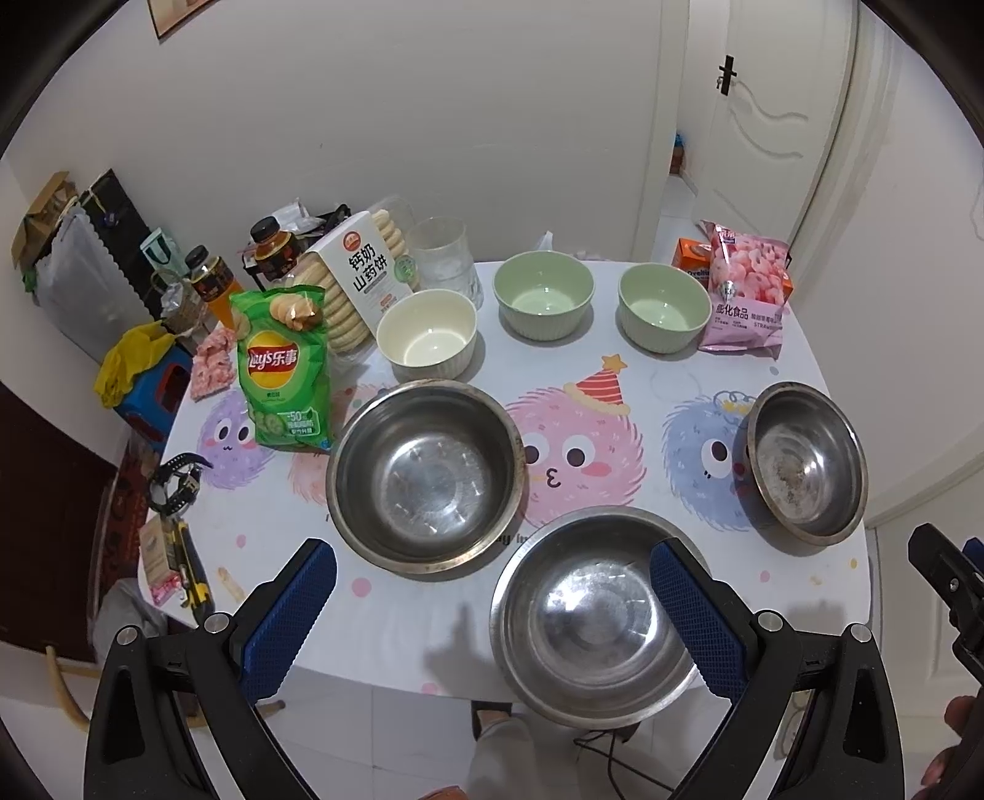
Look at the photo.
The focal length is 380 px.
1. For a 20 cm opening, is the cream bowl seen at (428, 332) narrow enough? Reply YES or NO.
YES
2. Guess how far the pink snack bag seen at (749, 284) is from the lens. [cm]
35.2 cm
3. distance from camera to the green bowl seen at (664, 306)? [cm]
43.8 cm
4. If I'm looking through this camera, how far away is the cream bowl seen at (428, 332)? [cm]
45.0 cm
